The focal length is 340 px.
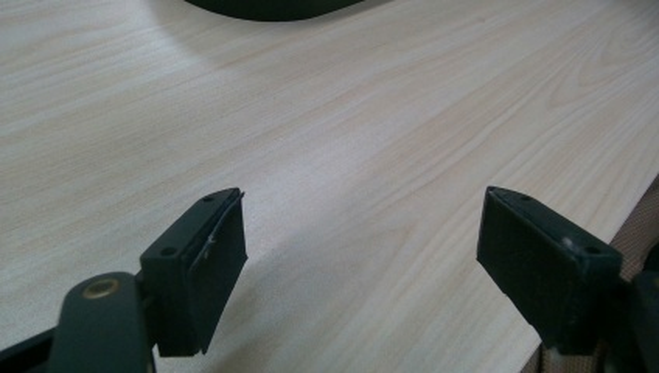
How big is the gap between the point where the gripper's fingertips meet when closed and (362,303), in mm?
44

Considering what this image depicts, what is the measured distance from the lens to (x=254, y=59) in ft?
0.59

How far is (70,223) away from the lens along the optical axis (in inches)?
4.87

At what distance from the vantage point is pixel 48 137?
0.449 ft

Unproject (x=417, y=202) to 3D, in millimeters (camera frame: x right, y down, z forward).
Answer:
(42, 8, 159)

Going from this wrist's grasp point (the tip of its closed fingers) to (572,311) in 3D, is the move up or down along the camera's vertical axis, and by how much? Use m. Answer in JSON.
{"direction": "down", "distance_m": 0.018}

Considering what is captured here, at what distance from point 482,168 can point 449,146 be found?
20mm

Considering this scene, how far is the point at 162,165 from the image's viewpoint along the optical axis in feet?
0.46

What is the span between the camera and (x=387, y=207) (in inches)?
6.08

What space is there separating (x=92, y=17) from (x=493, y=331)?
0.789ft

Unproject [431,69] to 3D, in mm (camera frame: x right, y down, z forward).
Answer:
(63, -72, 206)

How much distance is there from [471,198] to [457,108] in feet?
0.19

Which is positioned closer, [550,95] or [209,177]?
[209,177]

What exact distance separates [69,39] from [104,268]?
0.386 feet

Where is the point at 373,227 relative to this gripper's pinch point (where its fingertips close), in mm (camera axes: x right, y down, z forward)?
(9, 12, 36)

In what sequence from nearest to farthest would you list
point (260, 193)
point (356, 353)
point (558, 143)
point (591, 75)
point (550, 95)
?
1. point (356, 353)
2. point (260, 193)
3. point (558, 143)
4. point (550, 95)
5. point (591, 75)

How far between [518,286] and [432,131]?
11.5 centimetres

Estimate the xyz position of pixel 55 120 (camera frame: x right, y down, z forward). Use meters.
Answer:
(-0.115, -0.028, 0.141)

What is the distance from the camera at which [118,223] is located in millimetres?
127

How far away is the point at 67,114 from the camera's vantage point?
0.14m

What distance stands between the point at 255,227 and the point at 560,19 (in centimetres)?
29.4

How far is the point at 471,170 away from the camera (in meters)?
0.17

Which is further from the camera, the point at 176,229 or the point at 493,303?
the point at 493,303

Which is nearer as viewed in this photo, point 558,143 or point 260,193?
point 260,193

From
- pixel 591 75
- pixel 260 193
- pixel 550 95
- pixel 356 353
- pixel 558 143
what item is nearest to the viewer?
pixel 356 353

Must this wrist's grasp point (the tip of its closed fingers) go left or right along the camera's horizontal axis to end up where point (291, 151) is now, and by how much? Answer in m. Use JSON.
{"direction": "left", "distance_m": 0.028}

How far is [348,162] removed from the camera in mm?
161
